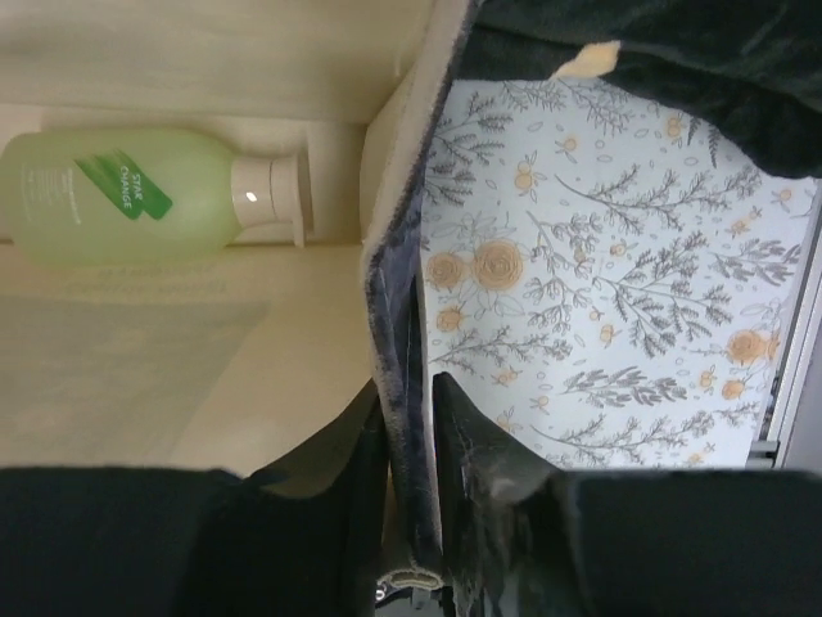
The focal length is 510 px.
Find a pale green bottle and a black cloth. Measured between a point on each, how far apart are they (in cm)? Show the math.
Pale green bottle: pixel (98, 196), depth ≈ 30.0 cm
Black cloth: pixel (735, 63), depth ≈ 26.0 cm
Difference across the image ≈ 36.3 cm
Depth difference = 30.0 − 26.0 = 4.0 cm
Distance = √(difference across the image² + depth difference²) = √(36.3² + 4.0²) = 36.5 cm
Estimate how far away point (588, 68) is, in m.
0.285
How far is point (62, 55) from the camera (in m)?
0.263
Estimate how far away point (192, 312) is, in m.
0.301
